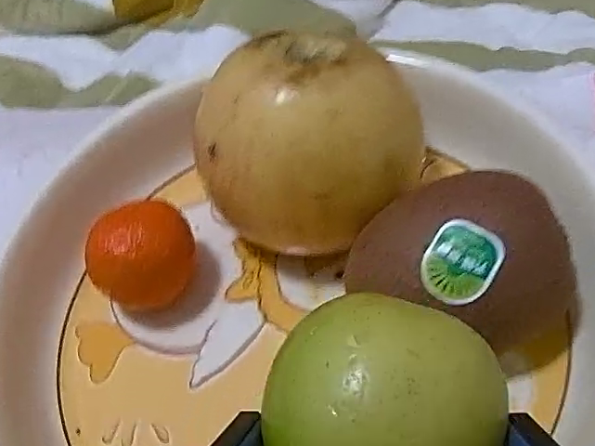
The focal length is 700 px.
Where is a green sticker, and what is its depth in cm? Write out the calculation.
Pixel: (463, 258)
Opposite edges: (427, 247), (493, 282)
Span in pixels = √((493 - 427)² + (282 - 247)²) = 75 px
Real span ≈ 1.9 cm
Distance from the camera = focal length · real span / span in pixels = 700 · 1.9 / 75 = 17.7 cm
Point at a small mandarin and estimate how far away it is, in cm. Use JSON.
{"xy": [140, 255], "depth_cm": 19.7}
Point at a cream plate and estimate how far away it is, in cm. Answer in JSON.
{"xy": [36, 286], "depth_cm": 20.6}
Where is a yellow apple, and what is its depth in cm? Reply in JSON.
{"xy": [310, 142], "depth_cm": 18.6}
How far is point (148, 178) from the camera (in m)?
0.240
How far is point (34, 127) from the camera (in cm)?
29.6
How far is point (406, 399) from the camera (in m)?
0.120
